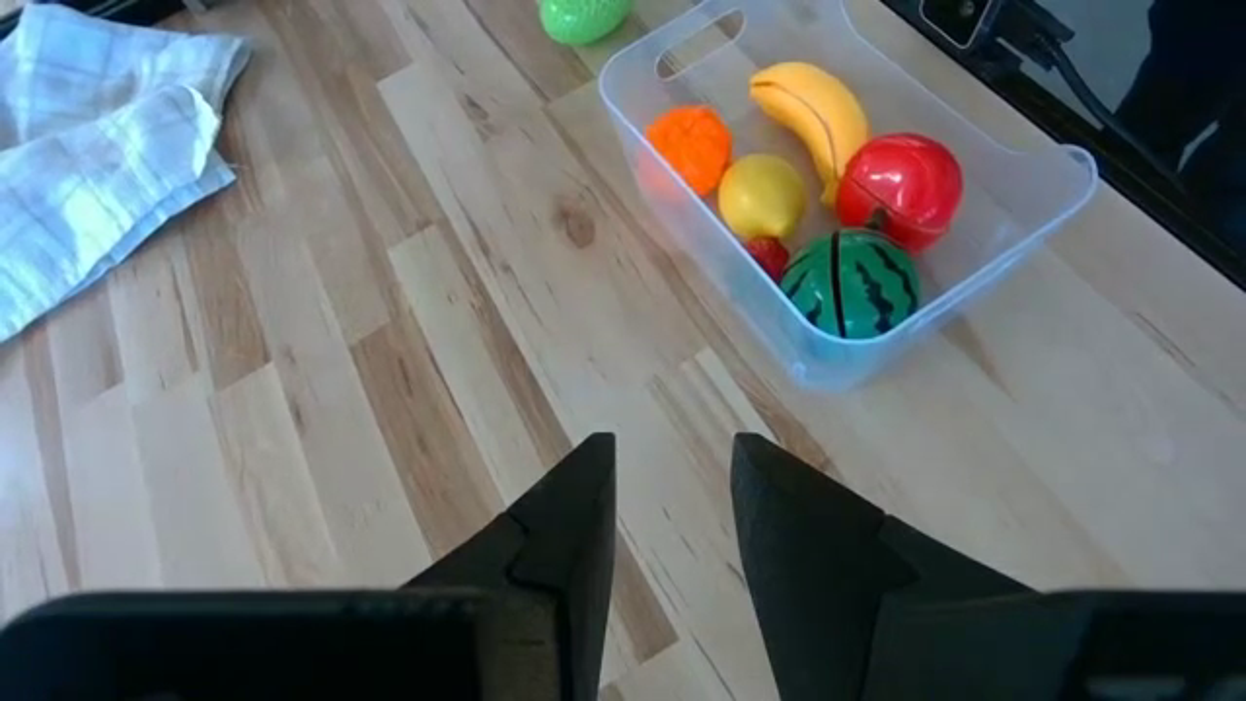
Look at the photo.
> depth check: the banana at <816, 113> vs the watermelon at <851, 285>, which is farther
the banana
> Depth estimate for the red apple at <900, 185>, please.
29.7 cm
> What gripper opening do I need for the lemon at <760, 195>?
4.8 cm
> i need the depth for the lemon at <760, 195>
32.3 cm
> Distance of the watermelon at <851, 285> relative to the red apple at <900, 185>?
6.1 cm
